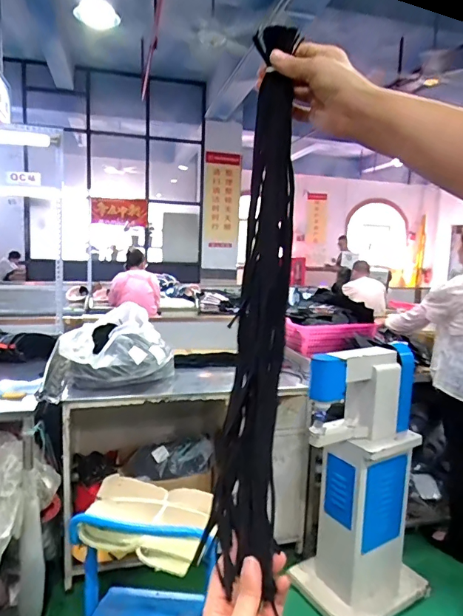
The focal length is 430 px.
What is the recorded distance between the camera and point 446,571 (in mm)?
1803

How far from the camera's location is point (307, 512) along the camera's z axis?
191.2 cm

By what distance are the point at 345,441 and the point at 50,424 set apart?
3.451 ft

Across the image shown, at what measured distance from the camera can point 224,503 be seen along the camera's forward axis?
1.398 feet

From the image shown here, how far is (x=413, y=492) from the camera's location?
2.24m

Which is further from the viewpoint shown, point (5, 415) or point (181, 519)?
point (5, 415)

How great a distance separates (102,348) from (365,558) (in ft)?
4.14

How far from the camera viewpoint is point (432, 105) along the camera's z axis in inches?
14.95

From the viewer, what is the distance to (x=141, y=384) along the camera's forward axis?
5.737ft

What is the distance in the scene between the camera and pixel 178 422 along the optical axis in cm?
215.9

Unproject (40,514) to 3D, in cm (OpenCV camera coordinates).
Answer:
(-66.0, 71.4, 148.7)

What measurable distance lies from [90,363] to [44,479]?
427 mm

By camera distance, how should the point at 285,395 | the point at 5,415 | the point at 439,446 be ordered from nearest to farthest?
1. the point at 5,415
2. the point at 285,395
3. the point at 439,446

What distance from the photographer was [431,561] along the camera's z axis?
182.6 centimetres

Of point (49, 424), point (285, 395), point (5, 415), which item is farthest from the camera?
point (285, 395)

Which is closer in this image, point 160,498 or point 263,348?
point 263,348

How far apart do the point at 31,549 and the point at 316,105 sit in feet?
5.36

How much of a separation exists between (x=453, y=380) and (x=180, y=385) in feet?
3.87

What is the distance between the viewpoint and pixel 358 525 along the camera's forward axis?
1.59 metres

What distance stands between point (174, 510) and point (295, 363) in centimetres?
94.6

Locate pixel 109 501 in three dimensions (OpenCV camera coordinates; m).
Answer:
(-0.358, 0.570, 1.269)

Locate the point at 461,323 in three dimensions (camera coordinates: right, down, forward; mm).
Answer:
(955, 63, 1791)

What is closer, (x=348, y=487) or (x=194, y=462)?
(x=348, y=487)
